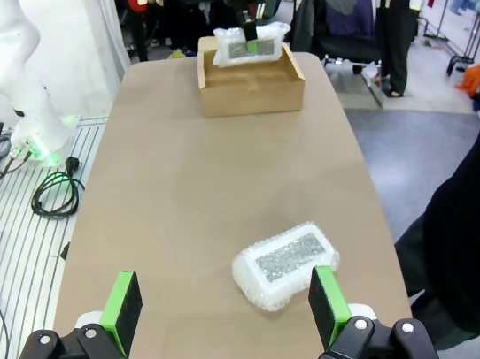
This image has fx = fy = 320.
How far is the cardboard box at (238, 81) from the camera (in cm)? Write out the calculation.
Real size ~ 24.1 cm
Edge pixels: (198, 85), (303, 76)
Apparent size = sqrt((303 - 198)**2 + (85 - 76)**2) = 105 px
Depth = focal length * real size / apparent size = 320 * 24.1 / 105 = 73.4 cm
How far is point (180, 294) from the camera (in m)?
0.49
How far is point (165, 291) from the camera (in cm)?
49.8
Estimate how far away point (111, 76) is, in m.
2.02
